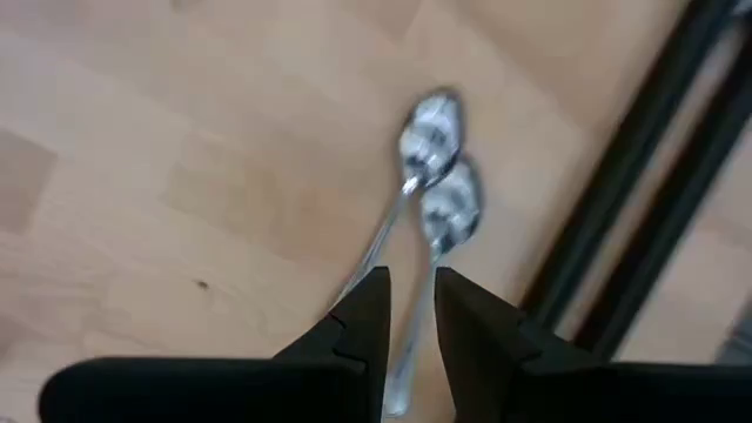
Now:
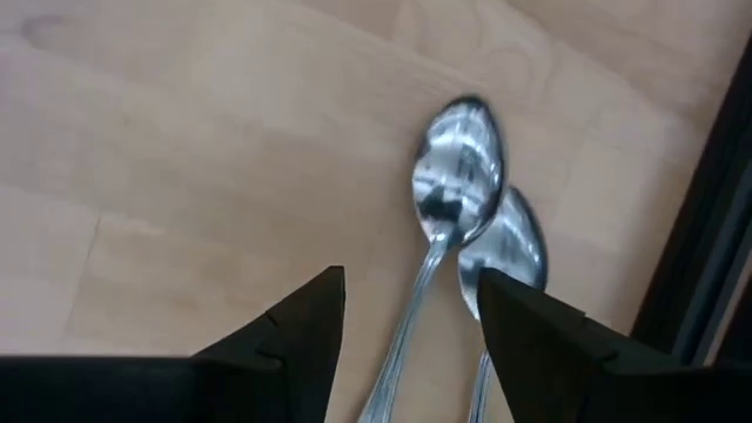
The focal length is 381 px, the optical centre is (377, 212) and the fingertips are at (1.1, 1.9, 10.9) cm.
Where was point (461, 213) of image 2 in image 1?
[428, 165]
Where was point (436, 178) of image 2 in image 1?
[416, 138]
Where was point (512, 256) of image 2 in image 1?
[459, 205]
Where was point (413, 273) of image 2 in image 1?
[391, 201]
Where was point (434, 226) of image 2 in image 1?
[410, 171]
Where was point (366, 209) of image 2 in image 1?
[364, 152]
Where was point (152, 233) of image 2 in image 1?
[223, 145]
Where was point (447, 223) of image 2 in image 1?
[418, 171]
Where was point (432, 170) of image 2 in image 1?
[414, 133]
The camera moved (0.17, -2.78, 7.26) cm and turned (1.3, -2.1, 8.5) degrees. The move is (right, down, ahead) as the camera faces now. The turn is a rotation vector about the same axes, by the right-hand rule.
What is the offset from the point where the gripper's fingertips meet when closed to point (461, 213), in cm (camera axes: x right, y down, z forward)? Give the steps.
In image 1: (428, 165)
Lens distortion: small
Without the rotation = (428, 165) rotated by (-1.3, 2.1, -8.5) degrees = (435, 165)
Shift in y = 165 - 213 = -48 px
Pixels from centre = 165 - 212 = -47 px
Depth = (focal length · move down - pixels from centre · move ahead) / shift = (381 · (-2.78) - (-47) · 7.26) / (-48) = (-1059.18 - (-341.22)) / (-48) = -717.96 / (-48) = 15.0 cm
Right of the camera = (x - centre x) · depth / focal length = (461 - 377) · 15.0 / 381 = 3.3 cm
Down from the camera = (y - centre y) · depth / focal length = (213 - 212) · 15.0 / 381 = 0.0 cm
From the fingertips = (right, down, depth) - fingertips = (3.3, 0.0, 15.0) - (1.1, 1.9, 10.9) = (2.2, -1.9, 4.1) cm
Between the fingers? no
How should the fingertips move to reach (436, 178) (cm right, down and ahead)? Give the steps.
In image 1: (416, 138)
Lens distortion: small
Without the rotation = (416, 138) rotated by (-1.3, 2.1, -8.5) degrees = (419, 141)
Shift in y = 141 - 178 = -37 px
Pixels from centre = 141 - 212 = -71 px
Depth = (focal length · move down - pixels from centre · move ahead) / shift = (381 · (-2.78) - (-71) · 7.26) / (-37) = (-1059.18 - (-515.46)) / (-37) = -543.72 / (-37) = 14.7 cm
Right of the camera = (x - centre x) · depth / focal length = (436 - 377) · 14.7 / 381 = 2.3 cm
Down from the camera = (y - centre y) · depth / focal length = (178 - 212) · 14.7 / 381 = -1.3 cm
From the fingertips = (right, down, depth) - fingertips = (2.3, -1.3, 14.7) - (1.1, 1.9, 10.9) = (1.2, -3.2, 3.8) cm
Between the fingers? no
